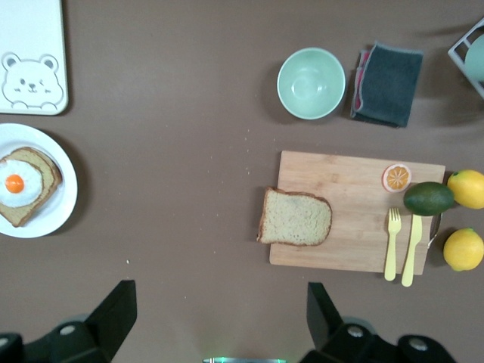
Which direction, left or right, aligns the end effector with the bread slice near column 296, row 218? Right, no doubt.
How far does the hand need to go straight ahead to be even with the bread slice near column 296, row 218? Around 0.410 m to go.
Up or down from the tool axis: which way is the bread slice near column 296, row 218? Move down.
